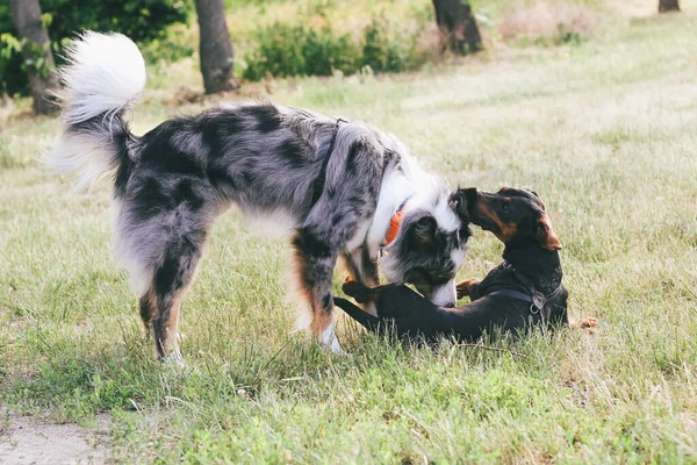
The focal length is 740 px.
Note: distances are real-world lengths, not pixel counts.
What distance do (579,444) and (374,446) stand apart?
811 mm

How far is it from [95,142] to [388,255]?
184 centimetres

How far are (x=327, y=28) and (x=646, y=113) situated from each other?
9947mm

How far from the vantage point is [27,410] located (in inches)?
145

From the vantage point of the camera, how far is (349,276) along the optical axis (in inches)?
193

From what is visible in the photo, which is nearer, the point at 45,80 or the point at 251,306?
the point at 251,306

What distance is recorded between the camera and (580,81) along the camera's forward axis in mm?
12539

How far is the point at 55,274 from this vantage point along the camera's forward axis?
566 centimetres

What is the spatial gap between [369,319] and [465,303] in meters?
0.86

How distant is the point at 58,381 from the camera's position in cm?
396

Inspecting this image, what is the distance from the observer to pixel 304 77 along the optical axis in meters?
15.9

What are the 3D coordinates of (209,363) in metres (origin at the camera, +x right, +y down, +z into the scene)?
(-0.74, 0.70, 3.96)

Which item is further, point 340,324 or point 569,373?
point 340,324

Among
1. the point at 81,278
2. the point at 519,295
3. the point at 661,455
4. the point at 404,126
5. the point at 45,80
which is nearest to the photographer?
the point at 661,455

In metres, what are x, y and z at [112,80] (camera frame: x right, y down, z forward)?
(-1.36, -0.87, 4.28)

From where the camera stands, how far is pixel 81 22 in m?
16.7

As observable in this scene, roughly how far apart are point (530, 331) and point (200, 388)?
176 cm

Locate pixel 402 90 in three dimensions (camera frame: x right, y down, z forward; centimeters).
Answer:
(97, -256, 1337)

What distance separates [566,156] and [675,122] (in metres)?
1.76

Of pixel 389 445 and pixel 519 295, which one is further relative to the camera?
pixel 519 295

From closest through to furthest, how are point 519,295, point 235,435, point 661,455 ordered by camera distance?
point 661,455 < point 235,435 < point 519,295

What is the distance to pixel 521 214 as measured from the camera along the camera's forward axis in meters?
4.46

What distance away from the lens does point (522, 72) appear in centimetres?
1465
